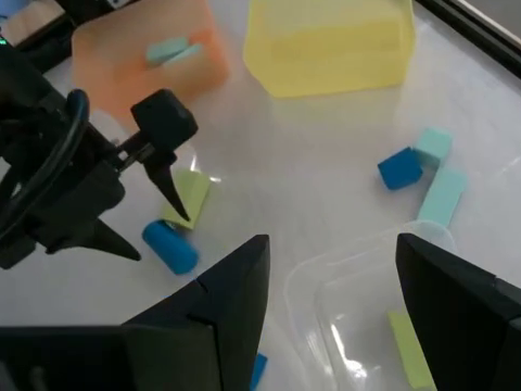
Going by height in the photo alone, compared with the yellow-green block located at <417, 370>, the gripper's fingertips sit higher.
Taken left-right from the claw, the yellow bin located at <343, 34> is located 34 millimetres to the right.
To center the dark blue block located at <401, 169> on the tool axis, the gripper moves 82 millimetres to the right and 47 millimetres down.
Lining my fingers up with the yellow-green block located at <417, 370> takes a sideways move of 77 millimetres to the right.
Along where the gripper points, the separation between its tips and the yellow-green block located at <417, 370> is 119 millimetres.
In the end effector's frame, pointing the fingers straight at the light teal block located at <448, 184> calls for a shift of 128 millimetres to the right and 58 millimetres down.
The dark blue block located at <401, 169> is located 265 millimetres from the end effector's fingertips.
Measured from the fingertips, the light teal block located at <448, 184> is 273 millimetres away.
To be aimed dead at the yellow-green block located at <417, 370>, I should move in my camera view down.
